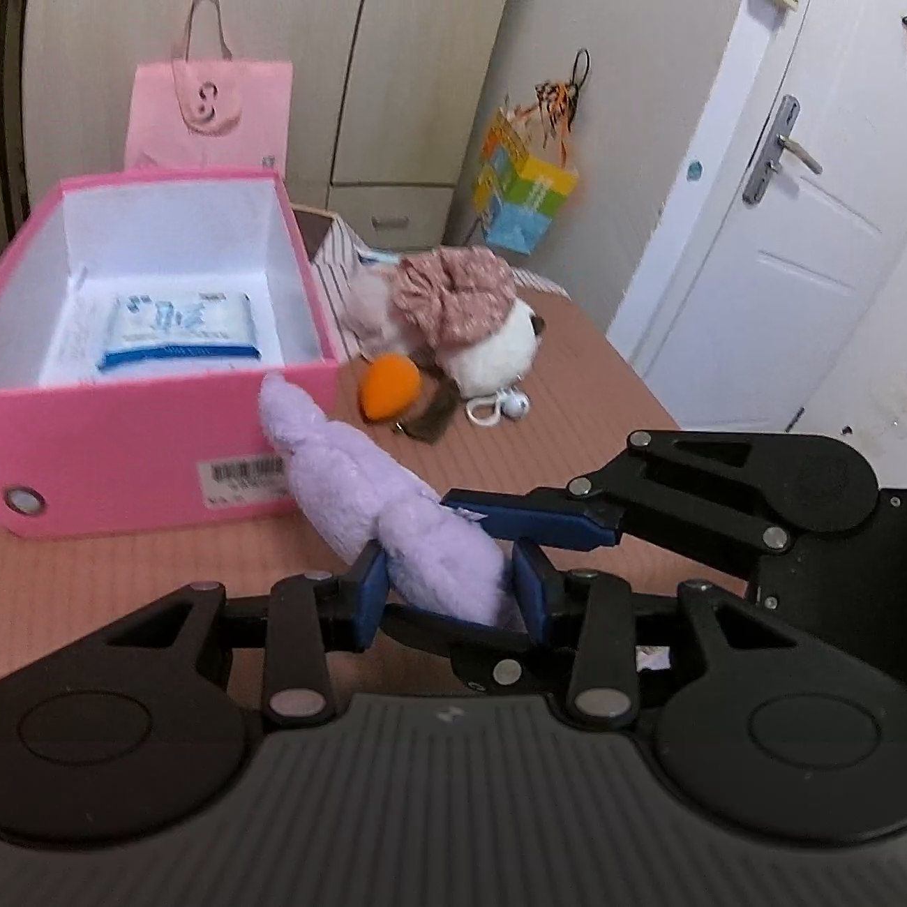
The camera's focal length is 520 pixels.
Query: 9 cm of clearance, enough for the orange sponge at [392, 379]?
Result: yes
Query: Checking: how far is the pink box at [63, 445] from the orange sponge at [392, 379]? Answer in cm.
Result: 21.9 cm
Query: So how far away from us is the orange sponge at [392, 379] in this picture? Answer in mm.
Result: 356 mm
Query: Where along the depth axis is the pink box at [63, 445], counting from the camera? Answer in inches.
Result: 7.6 in
